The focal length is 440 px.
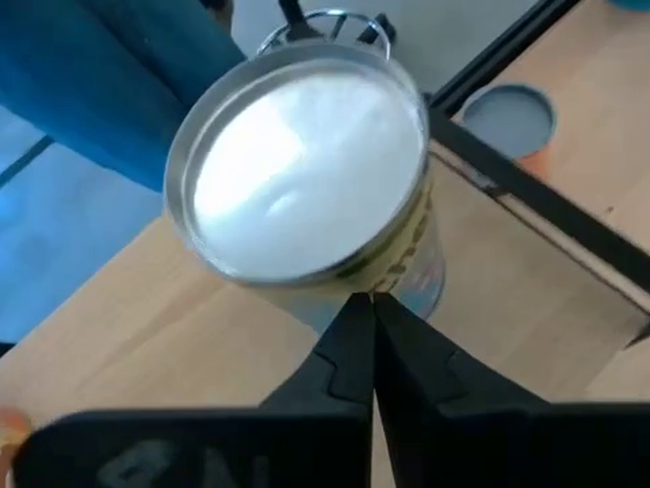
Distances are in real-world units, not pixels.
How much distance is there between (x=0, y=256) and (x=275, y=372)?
1.90m

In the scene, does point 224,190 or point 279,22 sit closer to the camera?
point 224,190

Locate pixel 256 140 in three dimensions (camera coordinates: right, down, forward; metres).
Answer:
(-0.018, -0.027, 0.115)

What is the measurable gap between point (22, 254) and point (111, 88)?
1.24 metres

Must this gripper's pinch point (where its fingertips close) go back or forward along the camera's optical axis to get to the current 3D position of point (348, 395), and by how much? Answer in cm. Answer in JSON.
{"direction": "back", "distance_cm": 4.9}

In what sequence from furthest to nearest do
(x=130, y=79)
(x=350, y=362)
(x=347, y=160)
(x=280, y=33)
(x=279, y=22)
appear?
(x=279, y=22) > (x=280, y=33) > (x=130, y=79) > (x=347, y=160) > (x=350, y=362)

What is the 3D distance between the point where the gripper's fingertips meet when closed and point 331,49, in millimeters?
70

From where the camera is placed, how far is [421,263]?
126mm

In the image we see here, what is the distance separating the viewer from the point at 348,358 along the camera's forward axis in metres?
0.07

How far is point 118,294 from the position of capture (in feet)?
0.75

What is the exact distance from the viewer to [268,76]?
12.0 cm

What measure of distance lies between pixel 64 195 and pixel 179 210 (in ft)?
6.02

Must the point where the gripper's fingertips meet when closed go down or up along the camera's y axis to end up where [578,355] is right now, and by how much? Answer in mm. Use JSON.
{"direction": "down", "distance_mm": 22}

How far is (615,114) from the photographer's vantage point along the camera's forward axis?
335mm

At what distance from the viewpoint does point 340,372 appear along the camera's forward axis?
0.07 m

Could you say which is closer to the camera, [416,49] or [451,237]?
[451,237]

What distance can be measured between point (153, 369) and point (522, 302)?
16.6 centimetres

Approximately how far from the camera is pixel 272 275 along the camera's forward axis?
0.10 m

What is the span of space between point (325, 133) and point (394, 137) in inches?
0.70

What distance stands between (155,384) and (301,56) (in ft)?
0.53

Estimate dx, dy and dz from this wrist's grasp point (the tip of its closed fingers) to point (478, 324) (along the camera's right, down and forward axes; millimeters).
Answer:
(48, 14, 61)

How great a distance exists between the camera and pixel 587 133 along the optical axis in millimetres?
337

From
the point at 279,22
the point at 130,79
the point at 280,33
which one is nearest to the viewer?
the point at 130,79

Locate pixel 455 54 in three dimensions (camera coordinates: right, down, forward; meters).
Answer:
(0.408, -0.589, 1.347)

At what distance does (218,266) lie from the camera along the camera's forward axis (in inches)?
3.99

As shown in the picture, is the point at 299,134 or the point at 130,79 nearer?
the point at 299,134

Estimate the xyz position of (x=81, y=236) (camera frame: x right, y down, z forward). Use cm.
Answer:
(-86.8, -2.6, 156.7)
